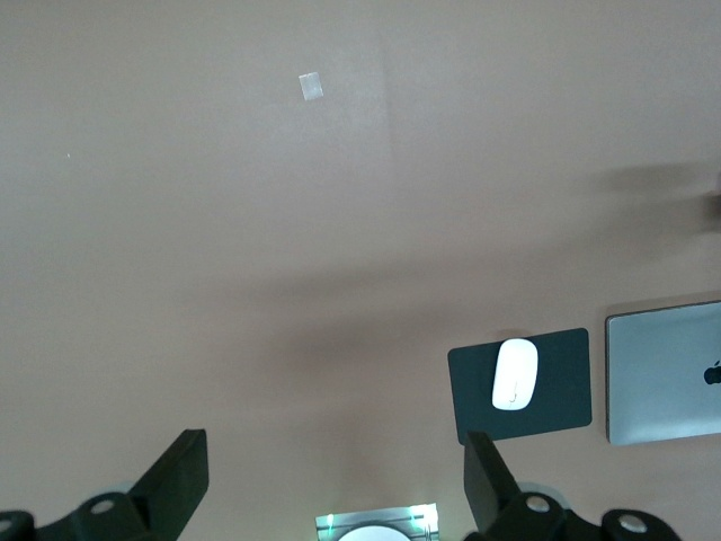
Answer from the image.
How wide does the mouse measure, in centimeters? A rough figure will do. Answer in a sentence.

The real width of the mouse is roughly 6 cm.

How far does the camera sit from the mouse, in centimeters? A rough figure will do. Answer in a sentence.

From the look of it, the mouse is 63 cm from the camera.

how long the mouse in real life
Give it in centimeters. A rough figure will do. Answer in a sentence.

At its longest, the mouse measures roughly 11 cm.

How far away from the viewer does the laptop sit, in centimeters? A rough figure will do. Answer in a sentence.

The laptop appears at a camera distance of 64 cm.

